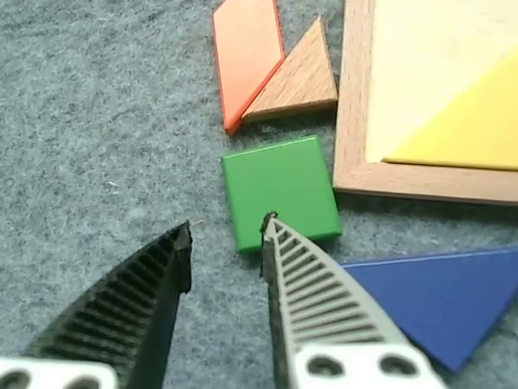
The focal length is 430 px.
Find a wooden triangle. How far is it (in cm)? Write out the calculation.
Location: (302, 86)
Edge pixels: (280, 67), (329, 105)
Size in pixels = sqrt((329 - 280)**2 + (105 - 67)**2) = 62 px
Physical size ~ 2.3 cm
Distance from the camera = focal length * physical size / size in pixels = 430 * 2.3 / 62 = 16.0 cm
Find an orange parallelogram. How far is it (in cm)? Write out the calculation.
Location: (249, 45)
Edge pixels: (216, 48), (281, 40)
Size in pixels = sqrt((281 - 216)**2 + (48 - 40)**2) = 65 px
Physical size ~ 2.5 cm
Distance from the camera = focal length * physical size / size in pixels = 430 * 2.5 / 65 = 16.5 cm
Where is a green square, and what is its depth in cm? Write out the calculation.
Location: (283, 177)
Edge pixels: (228, 204), (330, 185)
Size in pixels = sqrt((330 - 228)**2 + (204 - 185)**2) = 104 px
Physical size ~ 3.5 cm
Distance from the camera = focal length * physical size / size in pixels = 430 * 3.5 / 104 = 14.5 cm
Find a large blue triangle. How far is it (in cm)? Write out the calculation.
Location: (445, 300)
Edge pixels: (430, 257), (441, 362)
Size in pixels = sqrt((441 - 430)**2 + (362 - 257)**2) = 106 px
Physical size ~ 3.0 cm
Distance from the camera = focal length * physical size / size in pixels = 430 * 3.0 / 106 = 12.2 cm
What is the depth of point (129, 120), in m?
0.18
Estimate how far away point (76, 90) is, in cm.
18.5
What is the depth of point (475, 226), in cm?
13.8
